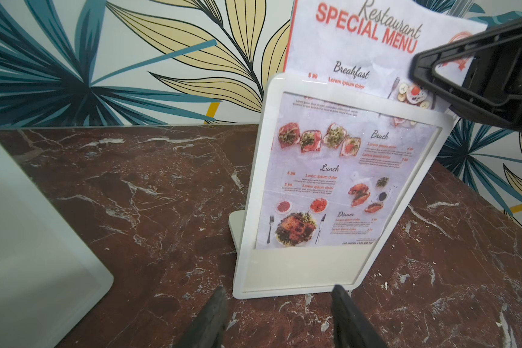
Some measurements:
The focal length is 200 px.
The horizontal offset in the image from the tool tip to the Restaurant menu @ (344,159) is 5cm right.
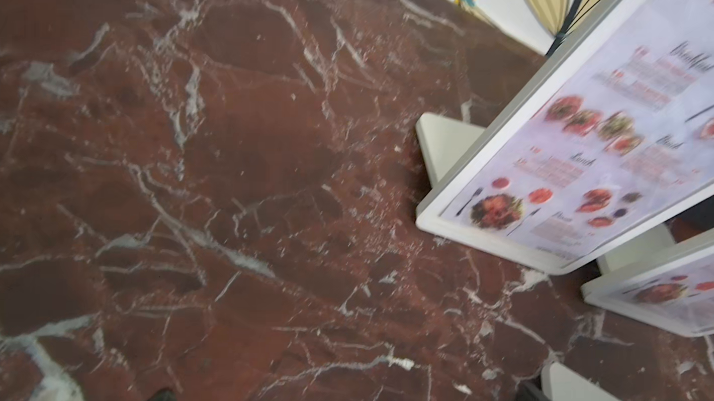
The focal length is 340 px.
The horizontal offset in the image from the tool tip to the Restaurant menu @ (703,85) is 19cm right.
